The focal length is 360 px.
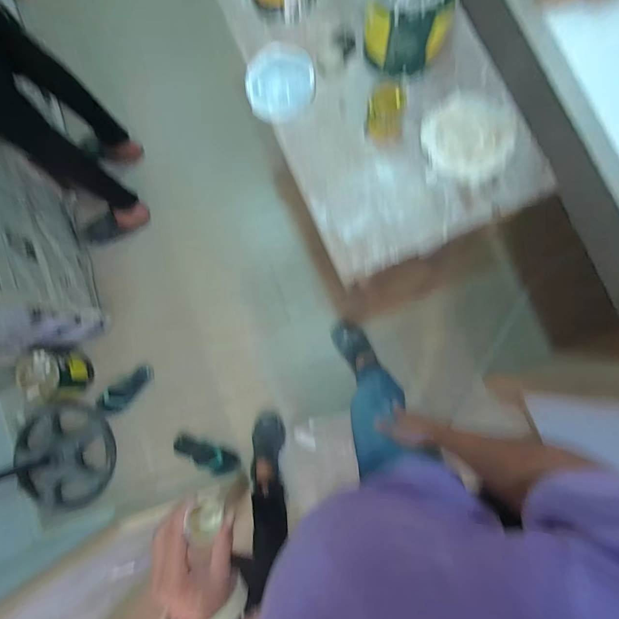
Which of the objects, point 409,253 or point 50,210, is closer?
point 409,253

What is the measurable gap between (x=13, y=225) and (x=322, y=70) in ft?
3.40

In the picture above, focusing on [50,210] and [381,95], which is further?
[50,210]

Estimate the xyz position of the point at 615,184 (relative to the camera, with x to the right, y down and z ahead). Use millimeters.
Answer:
(495, -198, 637)

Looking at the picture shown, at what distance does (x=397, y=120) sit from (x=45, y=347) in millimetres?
1308

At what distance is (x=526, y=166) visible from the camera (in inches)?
31.09

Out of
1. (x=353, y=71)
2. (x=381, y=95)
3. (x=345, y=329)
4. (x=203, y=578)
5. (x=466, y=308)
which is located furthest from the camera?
(x=466, y=308)

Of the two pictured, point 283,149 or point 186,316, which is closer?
point 283,149

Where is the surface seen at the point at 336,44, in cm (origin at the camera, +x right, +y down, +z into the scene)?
(5.4, -56.9, 83.6)

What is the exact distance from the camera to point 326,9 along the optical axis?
892 millimetres

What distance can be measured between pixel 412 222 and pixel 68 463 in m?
1.48

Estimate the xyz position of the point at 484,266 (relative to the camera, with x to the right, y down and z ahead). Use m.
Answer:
(0.666, -0.153, 1.436)

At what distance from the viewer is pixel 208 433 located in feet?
4.43

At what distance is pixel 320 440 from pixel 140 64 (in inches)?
69.86

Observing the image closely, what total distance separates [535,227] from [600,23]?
91.0cm

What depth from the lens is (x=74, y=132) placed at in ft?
4.99

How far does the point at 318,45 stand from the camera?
2.727 ft

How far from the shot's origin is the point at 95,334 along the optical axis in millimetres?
1344

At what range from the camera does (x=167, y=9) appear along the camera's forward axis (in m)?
1.68

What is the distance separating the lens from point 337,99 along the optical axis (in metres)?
0.84

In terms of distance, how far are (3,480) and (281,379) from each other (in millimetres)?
1092

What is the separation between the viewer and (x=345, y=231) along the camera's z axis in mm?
783

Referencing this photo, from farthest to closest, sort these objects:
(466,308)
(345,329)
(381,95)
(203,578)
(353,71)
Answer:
(466,308), (345,329), (353,71), (381,95), (203,578)
